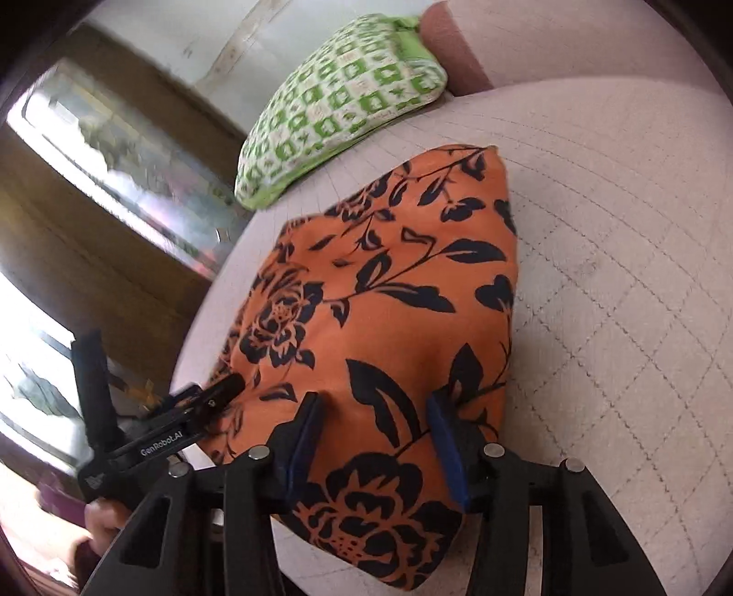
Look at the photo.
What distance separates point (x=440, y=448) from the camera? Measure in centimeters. 9 centimeters from the camera.
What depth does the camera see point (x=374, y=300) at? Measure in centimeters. Estimated at 14 centimeters.
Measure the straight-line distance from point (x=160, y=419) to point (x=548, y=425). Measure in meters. 0.22 meters or so.
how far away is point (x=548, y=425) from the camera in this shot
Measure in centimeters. 11 centimeters, roughly.
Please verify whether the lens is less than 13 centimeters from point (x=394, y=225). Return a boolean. false
